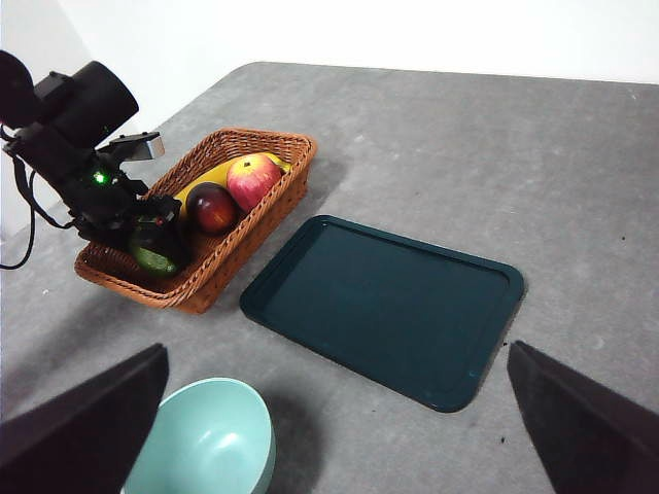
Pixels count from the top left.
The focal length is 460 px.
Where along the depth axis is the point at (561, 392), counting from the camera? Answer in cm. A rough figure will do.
~10 cm
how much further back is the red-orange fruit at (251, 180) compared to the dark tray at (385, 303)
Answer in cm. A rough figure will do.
~10 cm
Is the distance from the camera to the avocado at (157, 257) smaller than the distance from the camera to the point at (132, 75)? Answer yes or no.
yes
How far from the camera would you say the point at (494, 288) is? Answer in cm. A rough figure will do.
~45 cm
